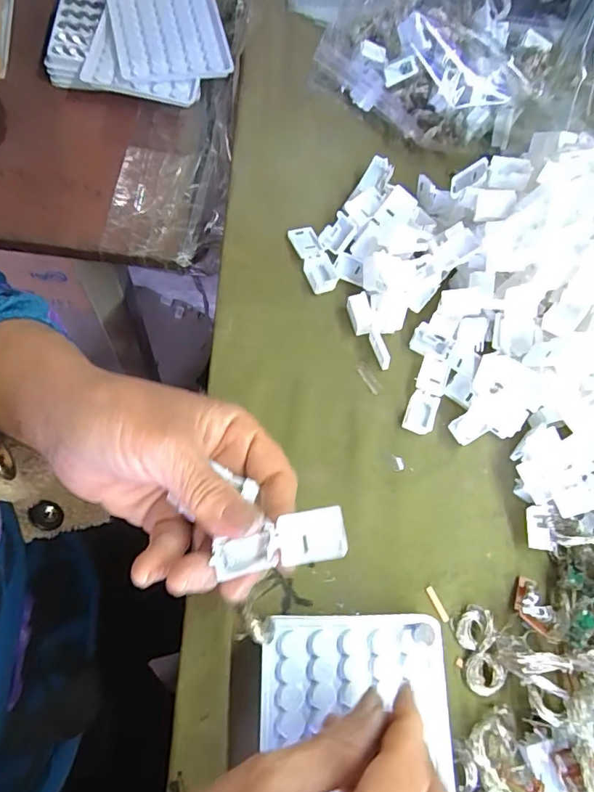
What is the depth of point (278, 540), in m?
0.198
